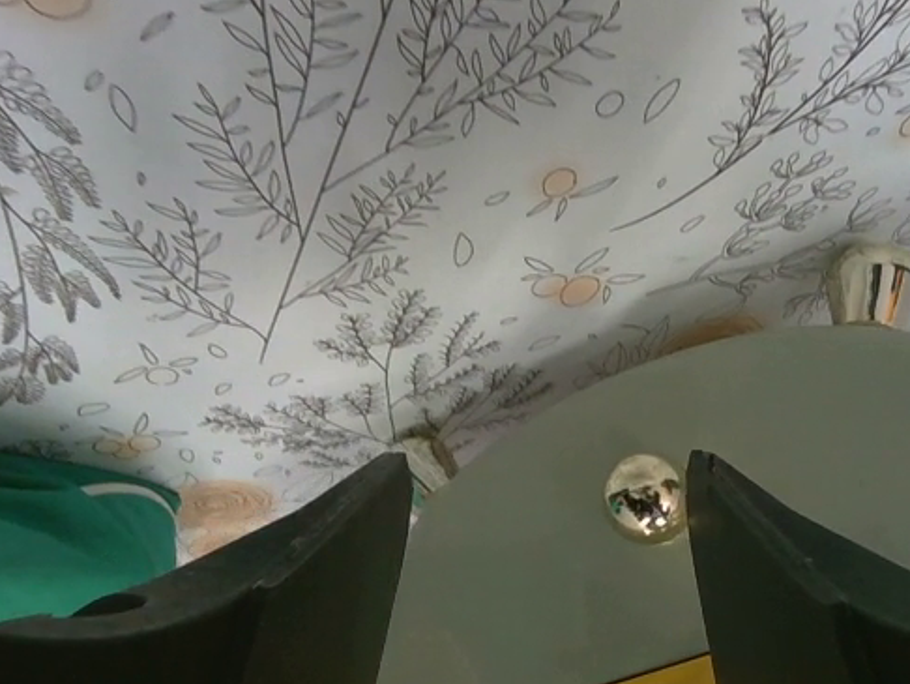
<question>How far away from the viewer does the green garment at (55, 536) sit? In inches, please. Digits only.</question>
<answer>7.4</answer>
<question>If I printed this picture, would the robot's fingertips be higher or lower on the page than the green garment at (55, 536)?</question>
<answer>Higher.</answer>
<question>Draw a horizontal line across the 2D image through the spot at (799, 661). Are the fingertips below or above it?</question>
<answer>Above.</answer>
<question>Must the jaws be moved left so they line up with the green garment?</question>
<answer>Yes.</answer>
